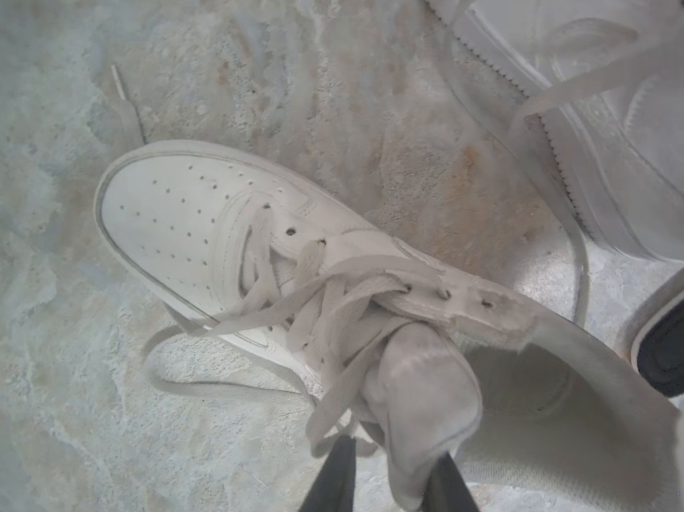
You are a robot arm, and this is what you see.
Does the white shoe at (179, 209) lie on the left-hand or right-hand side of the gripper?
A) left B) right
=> A)
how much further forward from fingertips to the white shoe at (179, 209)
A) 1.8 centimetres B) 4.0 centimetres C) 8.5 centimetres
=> C)
